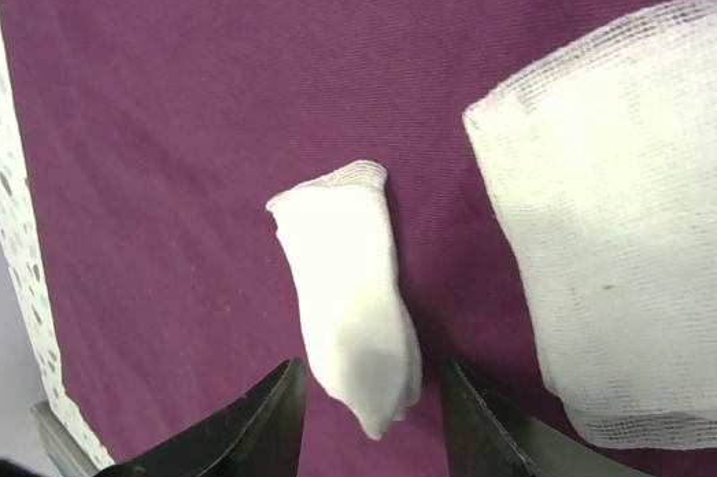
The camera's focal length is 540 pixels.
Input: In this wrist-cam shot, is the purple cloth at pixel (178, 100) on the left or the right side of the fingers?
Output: left
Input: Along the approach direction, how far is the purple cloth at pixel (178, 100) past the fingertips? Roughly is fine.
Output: 10 cm
